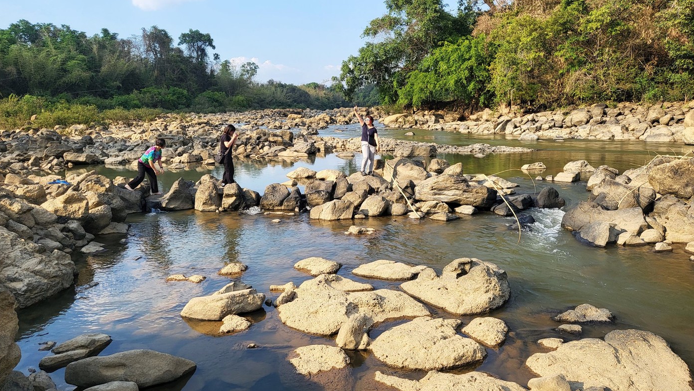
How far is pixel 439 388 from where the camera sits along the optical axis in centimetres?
398

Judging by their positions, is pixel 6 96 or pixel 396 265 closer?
pixel 396 265

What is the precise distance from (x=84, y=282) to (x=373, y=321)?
457 centimetres

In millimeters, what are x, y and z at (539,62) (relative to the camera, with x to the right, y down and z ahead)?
(12914, -8869, 30816)

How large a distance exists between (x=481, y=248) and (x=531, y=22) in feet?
84.0

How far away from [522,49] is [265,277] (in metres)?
28.8

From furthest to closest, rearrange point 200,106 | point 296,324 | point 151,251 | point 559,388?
point 200,106 > point 151,251 > point 296,324 > point 559,388

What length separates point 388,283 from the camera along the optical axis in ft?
21.9

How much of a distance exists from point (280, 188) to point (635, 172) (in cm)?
938

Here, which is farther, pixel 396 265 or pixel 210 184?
pixel 210 184

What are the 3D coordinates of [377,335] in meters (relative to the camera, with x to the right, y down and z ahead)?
(0.34, 1.59, 5.23)

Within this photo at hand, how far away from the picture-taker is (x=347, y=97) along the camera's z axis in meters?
41.2

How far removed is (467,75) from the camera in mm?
34917

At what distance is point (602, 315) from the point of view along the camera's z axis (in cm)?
548

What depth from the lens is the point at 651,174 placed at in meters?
9.95

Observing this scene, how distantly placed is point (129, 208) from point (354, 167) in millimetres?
8947

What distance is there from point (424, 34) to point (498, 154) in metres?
20.0

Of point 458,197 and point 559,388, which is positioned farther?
point 458,197

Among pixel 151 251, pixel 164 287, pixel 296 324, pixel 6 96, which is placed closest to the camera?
pixel 296 324

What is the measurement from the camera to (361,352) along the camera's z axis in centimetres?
487

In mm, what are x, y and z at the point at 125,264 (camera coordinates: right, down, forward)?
(-3730, 1159, 7731)

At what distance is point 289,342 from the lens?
5090 mm

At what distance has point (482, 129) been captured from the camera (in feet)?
105
